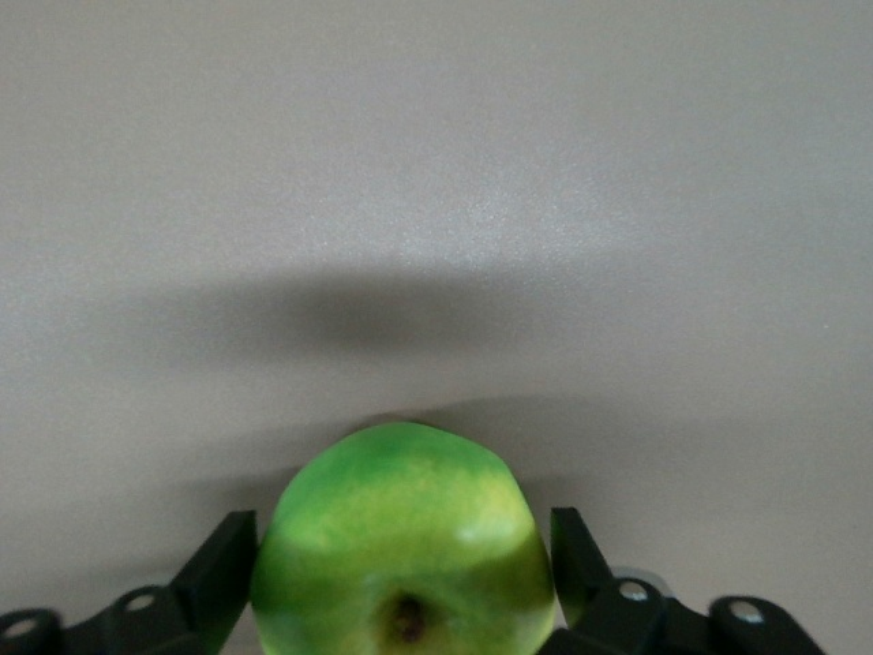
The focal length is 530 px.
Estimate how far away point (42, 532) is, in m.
0.184
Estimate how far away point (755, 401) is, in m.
0.189
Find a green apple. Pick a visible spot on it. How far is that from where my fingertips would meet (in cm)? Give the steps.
Where the fingertips would meet: pixel (404, 521), depth ≈ 16.4 cm
Green apple: pixel (401, 546), depth ≈ 12.4 cm
Ahead = object depth − fingertip depth = 12.4 − 16.4 = -4.0 cm
Right of the fingertips ≈ 0.2 cm
Down from the fingertips ≈ -0.9 cm
Straight-line distance = √(ahead² + right² + down²) = √((-4.0)² + 0.2² + (-0.9)²) = 4.1 cm
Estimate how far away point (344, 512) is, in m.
0.127
